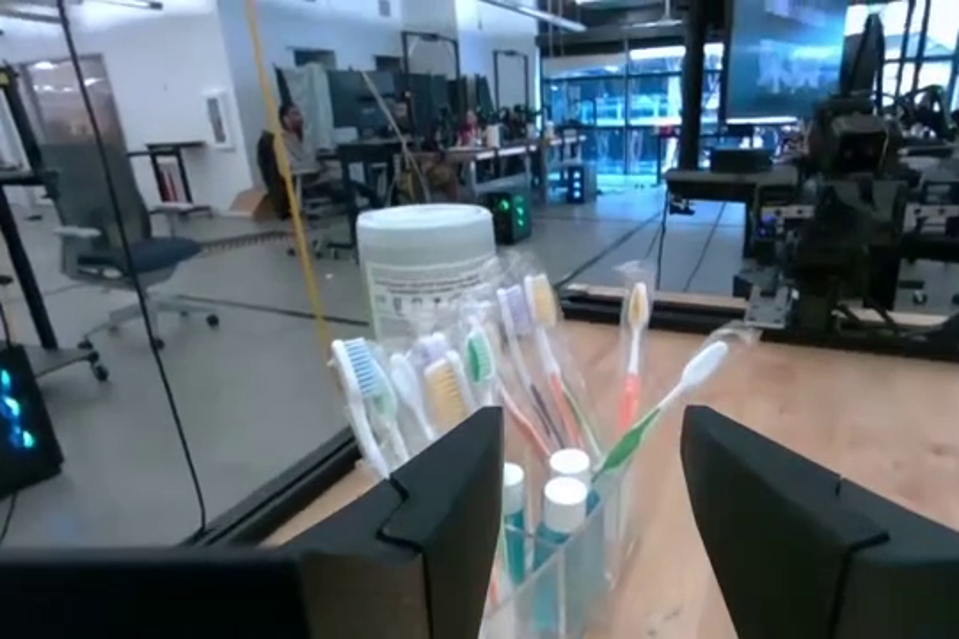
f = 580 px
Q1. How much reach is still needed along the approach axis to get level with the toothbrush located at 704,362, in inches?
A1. 8.2 in

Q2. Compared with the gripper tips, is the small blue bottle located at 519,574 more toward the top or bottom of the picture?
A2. Bottom

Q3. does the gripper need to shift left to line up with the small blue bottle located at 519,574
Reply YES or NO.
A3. YES

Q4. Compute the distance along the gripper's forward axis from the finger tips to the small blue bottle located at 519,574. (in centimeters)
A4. 14.0 cm

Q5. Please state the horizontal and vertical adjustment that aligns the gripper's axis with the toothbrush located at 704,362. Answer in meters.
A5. Right: 0.085 m / down: 0.078 m

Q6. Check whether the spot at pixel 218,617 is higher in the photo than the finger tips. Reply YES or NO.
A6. NO

